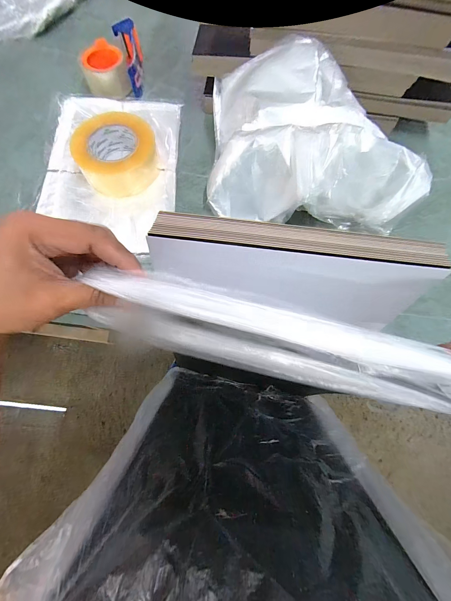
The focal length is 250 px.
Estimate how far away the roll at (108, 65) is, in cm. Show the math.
Edge pixels: (103, 38), (103, 97)
Physical size ~ 11.9 cm
Size in pixels = 97 - 38 = 59 px
Distance = focal length * physical size / size in pixels = 250 * 11.9 / 59 = 50.4 cm
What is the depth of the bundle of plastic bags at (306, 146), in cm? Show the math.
Edge pixels: (209, 177), (433, 177)
Physical size ~ 35.5 cm
Size in pixels = 433 - 209 = 224 px
Distance = focal length * physical size / size in pixels = 250 * 35.5 / 224 = 39.6 cm
